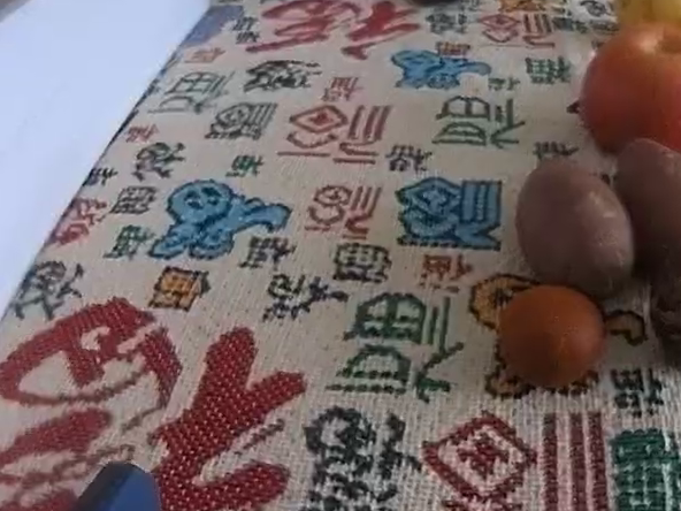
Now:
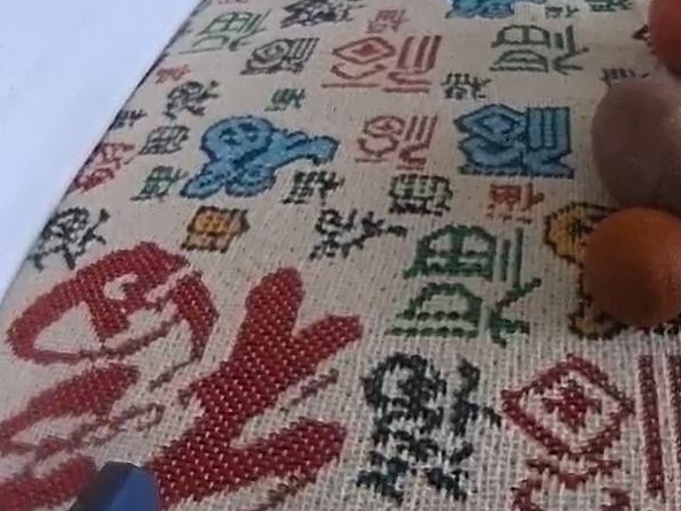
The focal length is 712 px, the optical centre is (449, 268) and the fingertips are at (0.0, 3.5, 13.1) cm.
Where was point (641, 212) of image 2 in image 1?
[549, 288]
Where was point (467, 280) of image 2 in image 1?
[399, 343]
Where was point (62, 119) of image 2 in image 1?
[41, 176]
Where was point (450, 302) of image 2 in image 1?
[383, 363]
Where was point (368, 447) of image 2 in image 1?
[308, 486]
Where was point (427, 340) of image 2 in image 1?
[362, 395]
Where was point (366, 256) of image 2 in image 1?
[312, 318]
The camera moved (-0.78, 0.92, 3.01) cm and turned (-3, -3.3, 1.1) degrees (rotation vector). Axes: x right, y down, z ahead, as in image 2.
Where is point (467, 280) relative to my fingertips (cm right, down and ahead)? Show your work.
In image 1: (399, 343)
Lens distortion: small
Without the rotation = (399, 343) rotated by (3, 3.3, -1.1) degrees = (441, 306)
Parallax in x = 441 − 467 = -26 px
Pixels from centre = 441 − 449 = -8 px
Depth = (focal length × move right − pixels from centre × move ahead) / parallax = (712 × (-0.78) − (-8) × 3.01) / (-26) = (-555.36 − (-24.08)) / (-26) = -531.28 / (-26) = 20.4 cm
Right of the camera = (x − centre x) × depth / focal length = (467 − 449) × 20.4 / 712 = 0.5 cm
Down from the camera = (y − centre y) × depth / focal length = (280 − 268) × 20.4 / 712 = 0.3 cm
Offset = (right, down, depth) − fingertips = (0.5, 0.3, 20.4) − (0.0, 3.5, 13.1) = (0.5, -3.2, 7.3) cm
Between the fingers? no
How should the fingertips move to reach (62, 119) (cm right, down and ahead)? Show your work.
In image 1: (41, 176)
Lens distortion: too large to triangulate
Estimated depth ≈ 25.4 cm
Right of the camera ≈ -15.7 cm
Down from the camera ≈ -6.1 cm
Offset = (right, down, depth) − fingertips = (-15.7, -6.1, 25.4) − (0.0, 3.5, 13.1) = (-15.7, -9.6, 12.3) cm
Between the fingers? no
